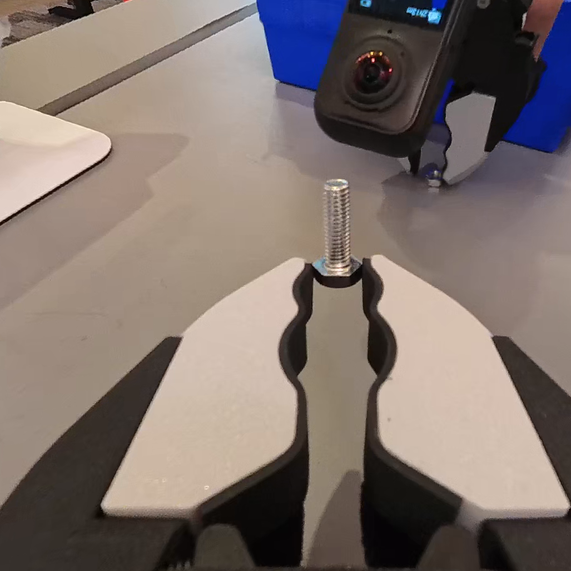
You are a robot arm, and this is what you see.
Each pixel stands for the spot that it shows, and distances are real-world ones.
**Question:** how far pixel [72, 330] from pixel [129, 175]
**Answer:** That's roughly 14.2 cm.

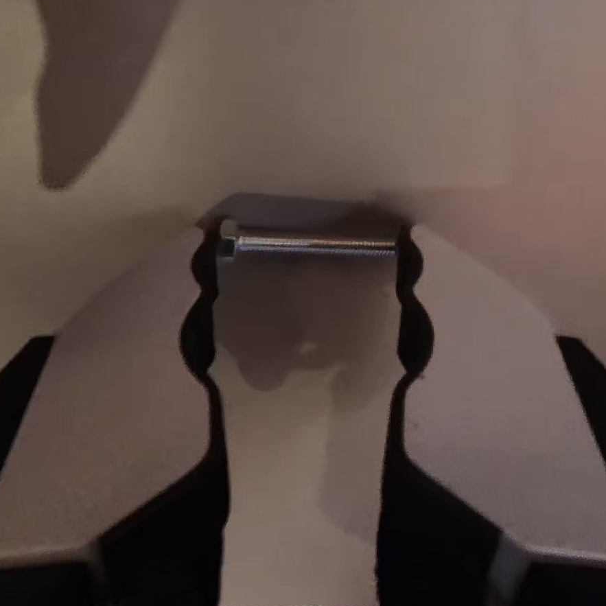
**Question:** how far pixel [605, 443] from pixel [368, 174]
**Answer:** That's roughly 8.3 cm.

